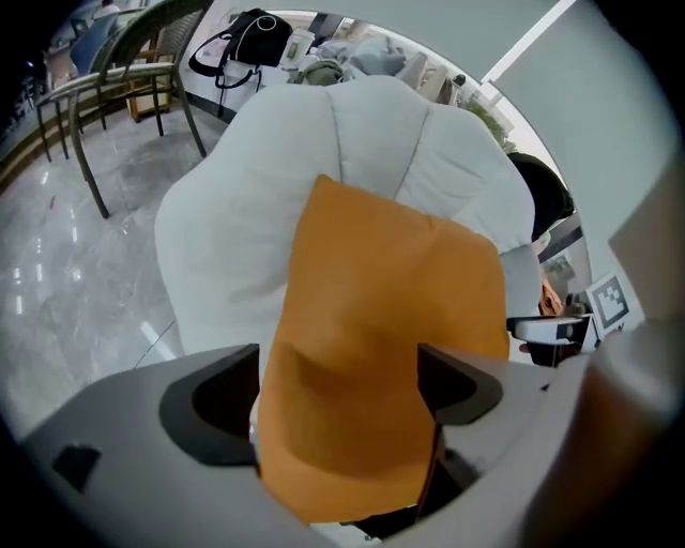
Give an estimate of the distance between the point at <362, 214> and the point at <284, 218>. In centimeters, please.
Approximately 10.2 cm.

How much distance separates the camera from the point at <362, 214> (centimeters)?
Approximately 18.9 cm.

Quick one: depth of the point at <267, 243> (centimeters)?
Approximately 19.4 cm.

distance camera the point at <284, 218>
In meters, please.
Approximately 0.201 m.

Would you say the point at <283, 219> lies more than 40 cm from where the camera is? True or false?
False.

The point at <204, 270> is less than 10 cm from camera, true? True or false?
False.

